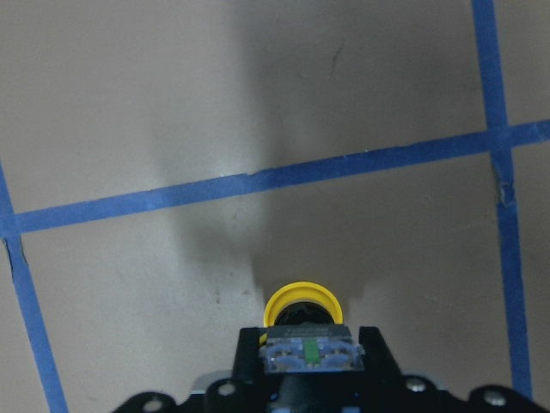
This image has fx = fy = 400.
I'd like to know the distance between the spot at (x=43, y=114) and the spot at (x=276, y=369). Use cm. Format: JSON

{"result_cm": 15.7}

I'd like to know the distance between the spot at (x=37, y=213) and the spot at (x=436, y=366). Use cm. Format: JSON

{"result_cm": 21.5}

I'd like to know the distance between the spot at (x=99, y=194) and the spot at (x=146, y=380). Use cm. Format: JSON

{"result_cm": 9.9}

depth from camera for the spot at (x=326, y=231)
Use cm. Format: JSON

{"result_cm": 19.6}

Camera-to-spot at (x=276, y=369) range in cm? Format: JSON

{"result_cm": 12.8}

